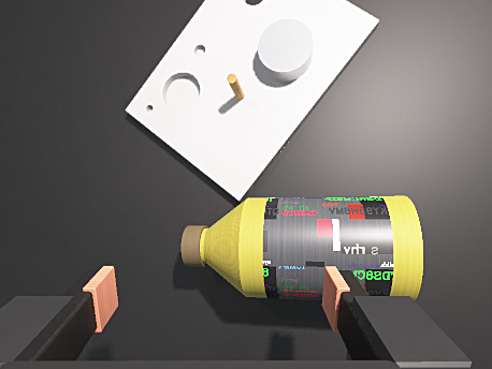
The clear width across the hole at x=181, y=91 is 3.4 centimeters.
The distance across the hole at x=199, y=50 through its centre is 1.0 centimeters.
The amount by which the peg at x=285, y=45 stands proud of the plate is 1.5 centimeters.
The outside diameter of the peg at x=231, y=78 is 0.7 centimeters.
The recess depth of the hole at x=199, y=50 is 0.5 centimeters.
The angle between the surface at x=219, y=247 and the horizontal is 37 deg.
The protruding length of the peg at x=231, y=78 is 3.1 centimeters.
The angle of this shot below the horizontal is 77 deg.
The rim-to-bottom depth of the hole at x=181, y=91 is 0.8 centimeters.
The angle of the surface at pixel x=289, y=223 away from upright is 62 deg.
